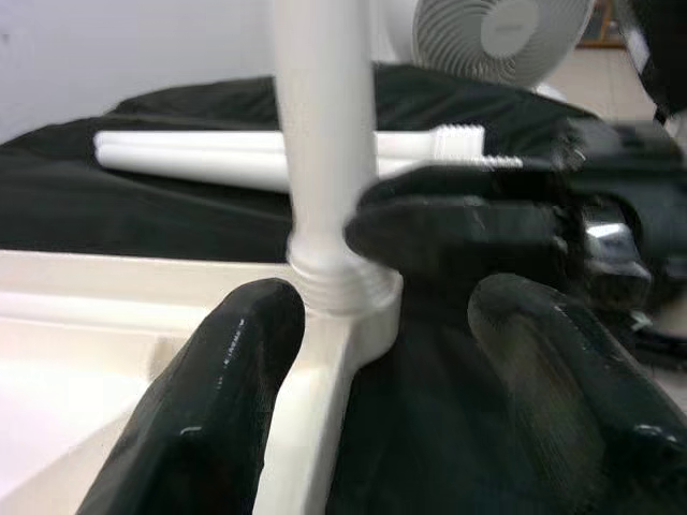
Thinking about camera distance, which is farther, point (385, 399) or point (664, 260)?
point (385, 399)

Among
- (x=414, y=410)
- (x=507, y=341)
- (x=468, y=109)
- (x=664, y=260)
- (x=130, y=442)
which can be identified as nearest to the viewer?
(x=130, y=442)

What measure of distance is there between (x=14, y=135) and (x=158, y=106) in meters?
0.152

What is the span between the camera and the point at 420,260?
136mm

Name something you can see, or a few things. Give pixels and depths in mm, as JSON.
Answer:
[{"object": "leaning leg", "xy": [321, 141], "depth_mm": 165}]

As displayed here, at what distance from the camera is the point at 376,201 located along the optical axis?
164 mm

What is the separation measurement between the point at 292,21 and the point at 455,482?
6.89 inches

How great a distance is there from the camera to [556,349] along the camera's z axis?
0.222 ft

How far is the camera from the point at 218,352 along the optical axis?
6.6 cm

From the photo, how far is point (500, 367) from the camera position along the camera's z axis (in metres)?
0.085

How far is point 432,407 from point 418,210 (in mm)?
99

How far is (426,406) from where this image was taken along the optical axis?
0.189 meters

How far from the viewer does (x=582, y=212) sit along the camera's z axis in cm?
12.1

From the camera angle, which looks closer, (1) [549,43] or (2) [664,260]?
(2) [664,260]

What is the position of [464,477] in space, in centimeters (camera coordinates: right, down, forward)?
(4.4, 8.3, 16.3)

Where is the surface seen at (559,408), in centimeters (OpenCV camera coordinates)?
(3.2, 2.3, 6.6)

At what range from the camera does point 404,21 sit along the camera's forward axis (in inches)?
20.20

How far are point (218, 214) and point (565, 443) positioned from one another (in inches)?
12.13
